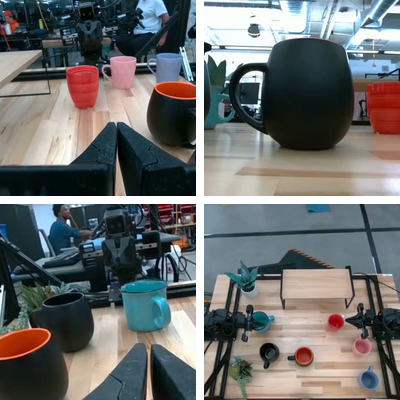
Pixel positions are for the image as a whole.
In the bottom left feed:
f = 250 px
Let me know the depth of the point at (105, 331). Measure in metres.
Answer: 0.594
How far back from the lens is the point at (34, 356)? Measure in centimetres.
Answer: 31.3
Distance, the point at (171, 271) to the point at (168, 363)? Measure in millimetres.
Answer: 1488
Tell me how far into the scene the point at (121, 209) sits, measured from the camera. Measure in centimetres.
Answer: 57.1
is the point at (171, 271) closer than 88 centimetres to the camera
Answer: no
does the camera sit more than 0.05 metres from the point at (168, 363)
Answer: yes
